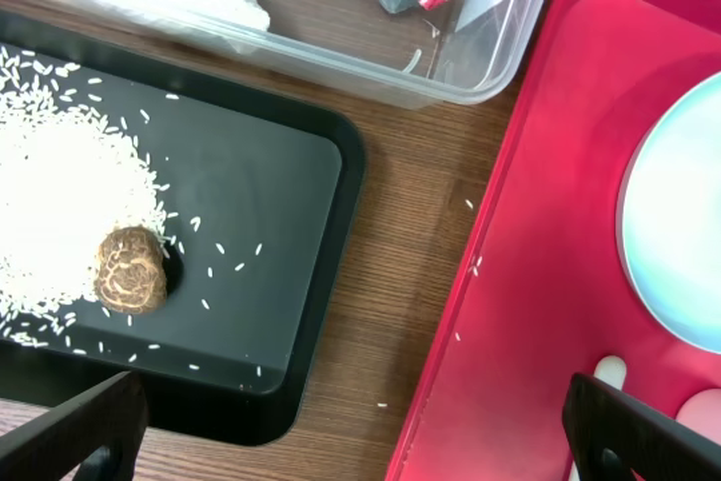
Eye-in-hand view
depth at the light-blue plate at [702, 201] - 11.2 in
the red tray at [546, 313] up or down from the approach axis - down
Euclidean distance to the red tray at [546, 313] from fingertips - 9.1 in
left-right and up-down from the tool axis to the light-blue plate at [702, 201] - right 9.1 in and down 1.1 in
